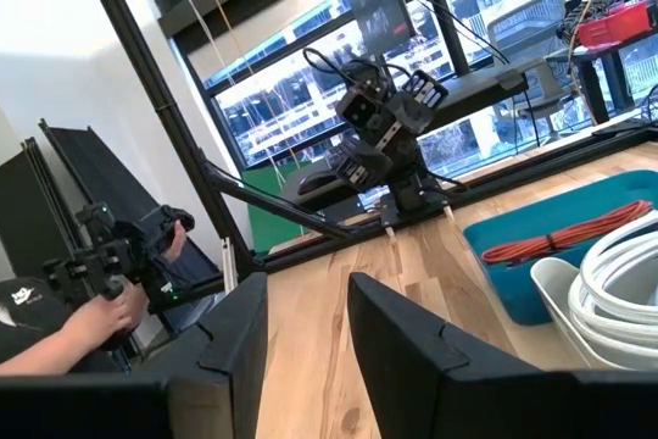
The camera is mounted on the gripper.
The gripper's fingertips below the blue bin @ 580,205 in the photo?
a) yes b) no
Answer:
a) yes
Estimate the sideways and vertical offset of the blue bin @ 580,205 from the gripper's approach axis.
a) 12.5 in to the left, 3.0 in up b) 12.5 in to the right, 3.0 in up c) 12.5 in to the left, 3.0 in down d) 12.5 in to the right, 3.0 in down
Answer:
d) 12.5 in to the right, 3.0 in down
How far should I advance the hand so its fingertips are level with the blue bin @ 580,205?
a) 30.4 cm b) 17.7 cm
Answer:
a) 30.4 cm
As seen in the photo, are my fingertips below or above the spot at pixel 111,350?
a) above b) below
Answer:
a) above
